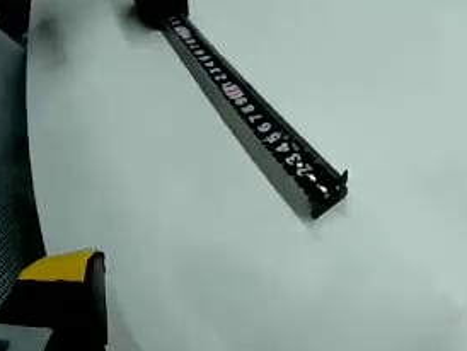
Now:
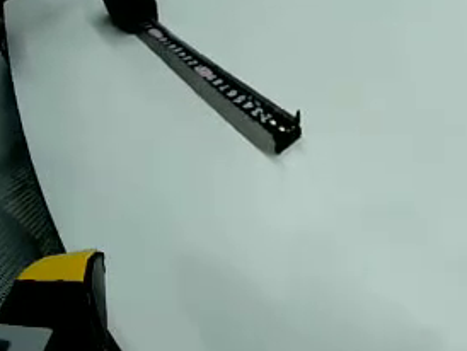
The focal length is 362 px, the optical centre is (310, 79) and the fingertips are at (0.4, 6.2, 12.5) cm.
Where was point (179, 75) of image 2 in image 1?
[200, 79]
